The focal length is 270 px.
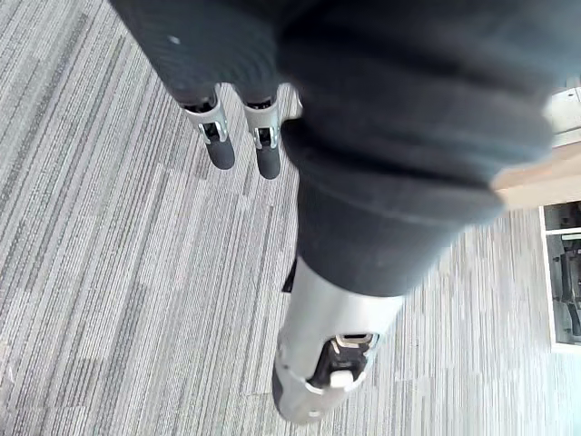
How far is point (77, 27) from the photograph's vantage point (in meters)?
0.52

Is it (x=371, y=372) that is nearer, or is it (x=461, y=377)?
(x=371, y=372)

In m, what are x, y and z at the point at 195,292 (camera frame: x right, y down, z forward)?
(-0.227, 0.144, 0.599)

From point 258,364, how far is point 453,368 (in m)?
1.10

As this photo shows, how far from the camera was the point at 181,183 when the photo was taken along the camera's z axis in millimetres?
610

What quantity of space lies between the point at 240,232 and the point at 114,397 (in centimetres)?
39.0

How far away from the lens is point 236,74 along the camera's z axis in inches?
2.71

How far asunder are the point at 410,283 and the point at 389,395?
1.11 m

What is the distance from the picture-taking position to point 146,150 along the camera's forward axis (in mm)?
573

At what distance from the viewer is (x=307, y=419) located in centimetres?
13.3

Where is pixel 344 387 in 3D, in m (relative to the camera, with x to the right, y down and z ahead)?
(0.015, 0.055, 0.095)

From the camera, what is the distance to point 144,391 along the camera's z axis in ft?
1.69

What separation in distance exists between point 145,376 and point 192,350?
9.0cm

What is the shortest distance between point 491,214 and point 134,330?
612mm

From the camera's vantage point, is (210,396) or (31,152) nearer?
(31,152)

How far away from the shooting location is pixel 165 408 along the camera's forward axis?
0.53 metres

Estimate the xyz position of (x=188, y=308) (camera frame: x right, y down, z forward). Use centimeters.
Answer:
(-23.7, 17.3, 58.5)

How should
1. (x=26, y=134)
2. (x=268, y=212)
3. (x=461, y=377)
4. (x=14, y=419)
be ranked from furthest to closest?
1. (x=461, y=377)
2. (x=268, y=212)
3. (x=26, y=134)
4. (x=14, y=419)

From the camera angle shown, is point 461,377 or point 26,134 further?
point 461,377

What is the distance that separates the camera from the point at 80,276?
18.82 inches

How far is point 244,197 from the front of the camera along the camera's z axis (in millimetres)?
706

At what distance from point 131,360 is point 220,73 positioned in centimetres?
59.8

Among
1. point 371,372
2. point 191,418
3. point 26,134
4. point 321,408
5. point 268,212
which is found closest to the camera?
point 321,408
